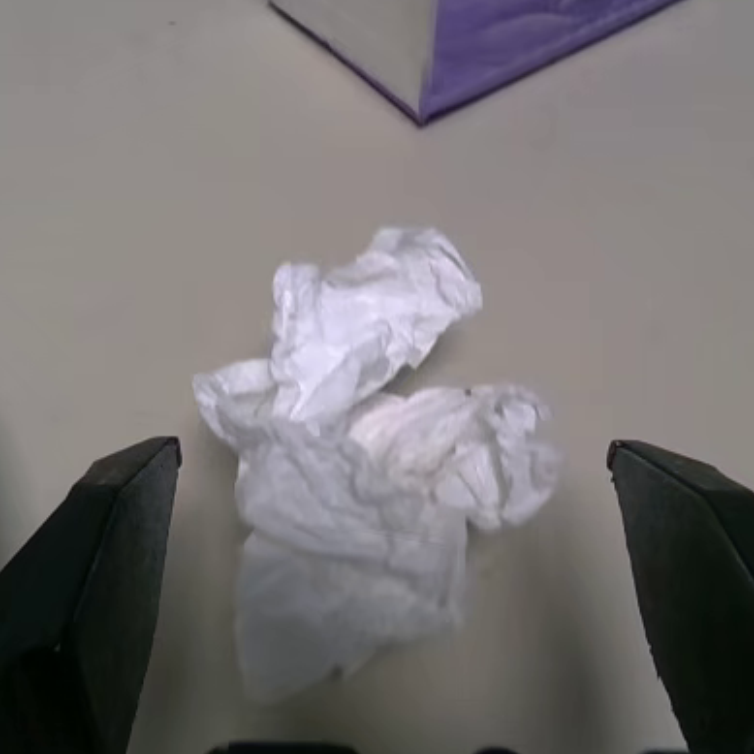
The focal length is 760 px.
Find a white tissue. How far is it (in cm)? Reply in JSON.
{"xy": [363, 485], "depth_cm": 12.7}
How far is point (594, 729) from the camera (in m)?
0.138
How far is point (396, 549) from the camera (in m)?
0.127
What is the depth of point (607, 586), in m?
0.152
